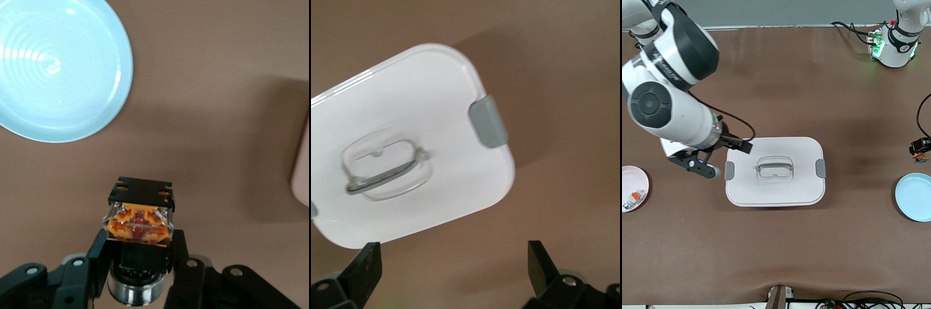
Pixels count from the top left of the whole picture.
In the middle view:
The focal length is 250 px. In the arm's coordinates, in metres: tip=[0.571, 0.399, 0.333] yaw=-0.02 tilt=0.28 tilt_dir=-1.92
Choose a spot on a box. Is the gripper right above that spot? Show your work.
Box: pixel (412, 110)
Spot straight below the gripper: (474, 148)
Error right in the picture: about -0.080 m
Error up in the picture: about 0.051 m
Picture right, in the arm's axes = (cos(yaw), sin(yaw)) = (cos(-0.02), sin(-0.02)) = (1.000, -0.020)
Picture up, in the arm's axes = (-sin(yaw), cos(yaw)) = (0.020, 1.000)
Move = error right * picture right + error up * picture up = -0.080 * (1.000, -0.020) + 0.051 * (0.020, 1.000) = (-0.079, 0.053) m
Target = tip + move = (0.571, 0.399) + (-0.079, 0.053) = (0.492, 0.452) m
Distance to move = sqrt((-0.079)^2 + 0.053^2) = 0.095 m
Lined up (within 0.02 m)? 0.095 >= 0.02, so no
